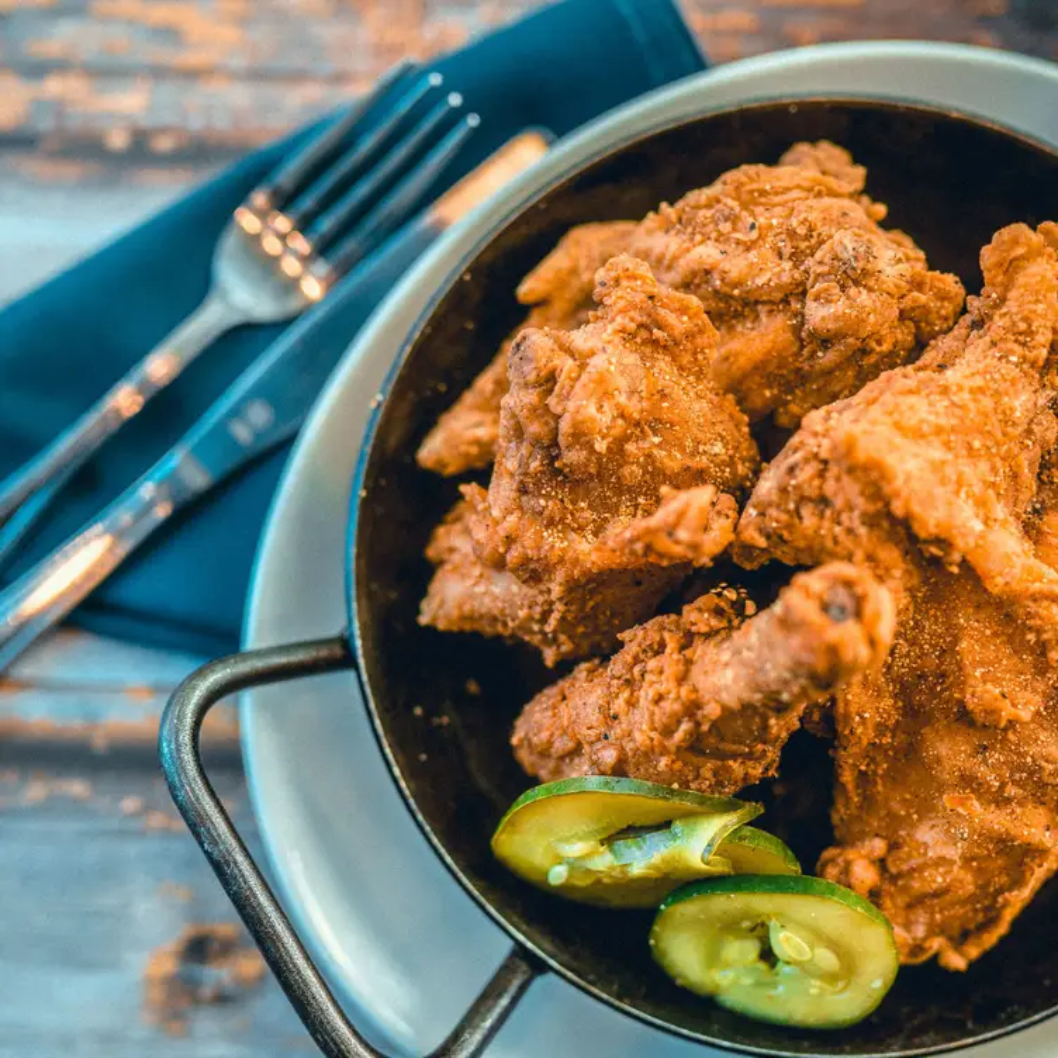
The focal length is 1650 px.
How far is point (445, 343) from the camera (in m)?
0.32
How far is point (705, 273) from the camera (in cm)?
29.3
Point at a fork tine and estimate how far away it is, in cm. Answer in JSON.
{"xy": [400, 200], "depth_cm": 36.7}
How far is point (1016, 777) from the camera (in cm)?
28.0
